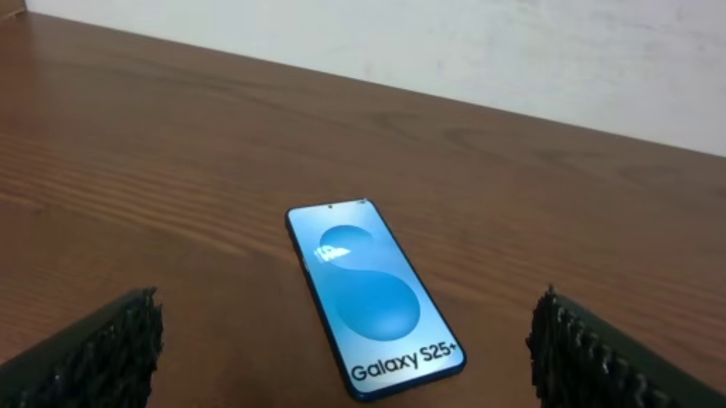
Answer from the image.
Operator: How far forward along the gripper's axis does the phone located at (395, 346) sit relative to the gripper's fingertips?
Robot: Around 12.5 centimetres forward.
Operator: lateral/vertical alignment correction for the phone located at (395, 346)
Robot: Adjust 2.8 centimetres to the right and 15.2 centimetres down.
